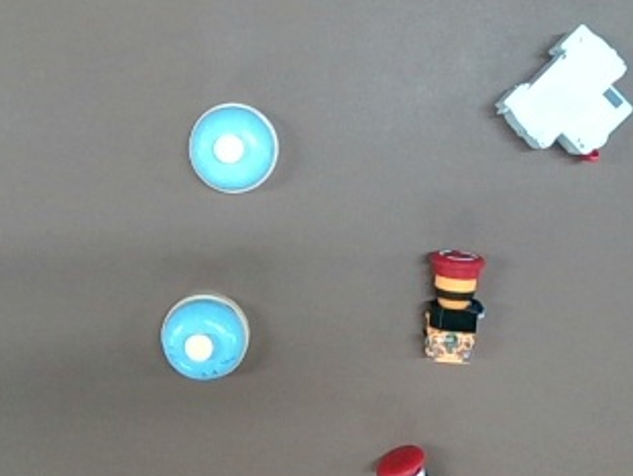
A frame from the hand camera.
> Taking 1.3 m as the threshold, is the surface at <190, 300> beyond it from the camera? Reply YES or NO.
NO
> the surface at <613, 354> further than 1 m from cam
Reply YES or NO.
NO
> What distance is the surface at <62, 84> from the camera at (m)? Roughly is fine. Number only.
0.57
> More than 0.9 m between the camera and the surface at <511, 202>? Reply YES or NO.
NO
> camera to the surface at <110, 265> distance pls
[m] Roughly is fine. Number only.
0.59
> Please report the distance between the lens and the surface at <133, 62>. [m] Roughly is fine. Number only.
0.57
> From the camera, how far is the surface at <7, 131> (m)? Roughly is fine. Number only.
0.58
